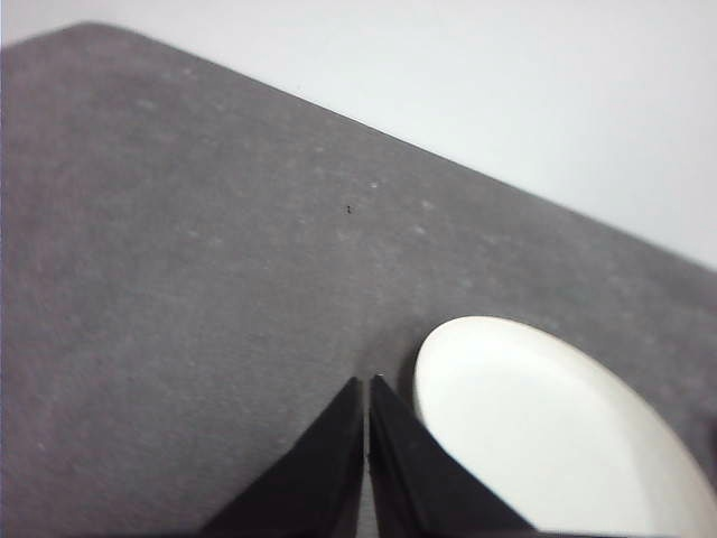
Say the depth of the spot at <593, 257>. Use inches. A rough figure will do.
About 26 in
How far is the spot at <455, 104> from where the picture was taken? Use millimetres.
About 685 mm
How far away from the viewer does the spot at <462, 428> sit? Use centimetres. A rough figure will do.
About 30 cm
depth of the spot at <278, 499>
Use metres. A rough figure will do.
About 0.07 m
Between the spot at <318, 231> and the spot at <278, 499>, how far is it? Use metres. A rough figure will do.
About 0.36 m
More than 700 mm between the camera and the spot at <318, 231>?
No
